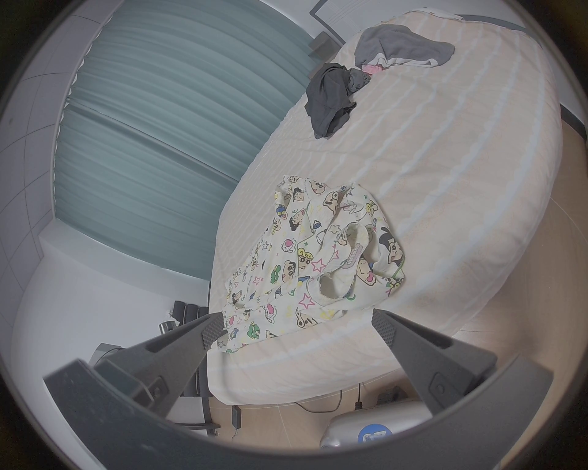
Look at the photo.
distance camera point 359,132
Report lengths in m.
0.34 m.
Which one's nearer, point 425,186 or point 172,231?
Point 425,186.
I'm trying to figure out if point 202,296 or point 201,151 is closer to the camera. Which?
Point 201,151.
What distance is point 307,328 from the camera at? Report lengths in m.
0.25 m.
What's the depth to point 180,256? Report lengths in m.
1.94 m.
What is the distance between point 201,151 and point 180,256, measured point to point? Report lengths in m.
1.46 m.
